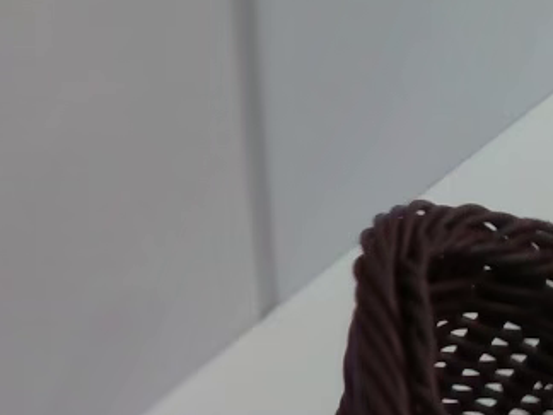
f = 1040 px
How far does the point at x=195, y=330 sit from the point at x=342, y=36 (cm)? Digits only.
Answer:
15.6
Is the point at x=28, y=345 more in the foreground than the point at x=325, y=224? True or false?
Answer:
True.
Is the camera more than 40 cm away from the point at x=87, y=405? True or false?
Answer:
True.
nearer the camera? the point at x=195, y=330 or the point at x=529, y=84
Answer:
point at x=195, y=330
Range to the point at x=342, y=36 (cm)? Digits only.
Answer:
48.2
